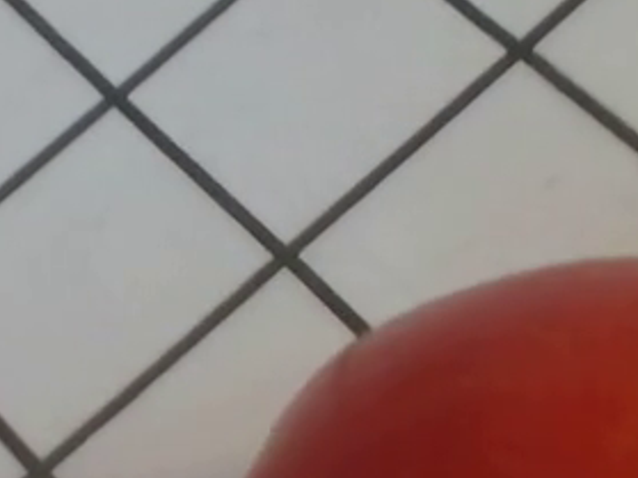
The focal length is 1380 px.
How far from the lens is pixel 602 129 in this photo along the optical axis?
0.219 meters

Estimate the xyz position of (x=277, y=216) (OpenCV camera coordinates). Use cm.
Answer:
(-0.6, -0.4, 21.8)

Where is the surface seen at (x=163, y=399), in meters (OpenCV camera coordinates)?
(-0.023, 0.024, 0.207)

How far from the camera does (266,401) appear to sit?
0.673ft

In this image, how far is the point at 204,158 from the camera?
0.224 meters

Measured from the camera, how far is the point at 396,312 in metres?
0.210

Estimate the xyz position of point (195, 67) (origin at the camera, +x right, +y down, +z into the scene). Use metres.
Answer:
(-0.020, -0.028, 0.231)

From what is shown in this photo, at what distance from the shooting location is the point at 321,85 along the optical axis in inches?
8.94

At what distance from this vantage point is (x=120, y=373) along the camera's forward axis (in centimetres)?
20.9

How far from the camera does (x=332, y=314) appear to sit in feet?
0.690

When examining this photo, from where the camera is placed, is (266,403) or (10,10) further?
(10,10)

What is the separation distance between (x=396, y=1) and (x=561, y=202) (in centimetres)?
4.5

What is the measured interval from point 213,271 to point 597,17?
0.072 meters

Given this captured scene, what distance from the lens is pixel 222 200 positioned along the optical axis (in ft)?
0.723

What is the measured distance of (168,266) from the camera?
0.216m

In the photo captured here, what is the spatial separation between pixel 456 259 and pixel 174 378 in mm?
46

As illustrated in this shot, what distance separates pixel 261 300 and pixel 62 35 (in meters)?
0.061
